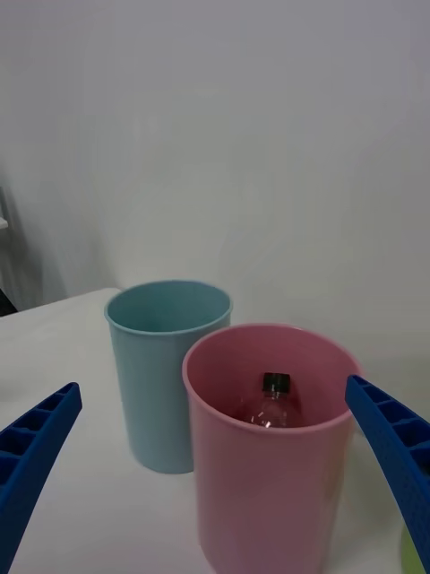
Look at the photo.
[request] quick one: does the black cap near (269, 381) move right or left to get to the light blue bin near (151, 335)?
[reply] Left.
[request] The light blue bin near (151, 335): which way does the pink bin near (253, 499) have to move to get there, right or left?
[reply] Left.
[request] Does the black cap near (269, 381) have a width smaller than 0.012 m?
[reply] No.
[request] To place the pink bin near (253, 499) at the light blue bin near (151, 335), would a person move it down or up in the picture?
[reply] Up.
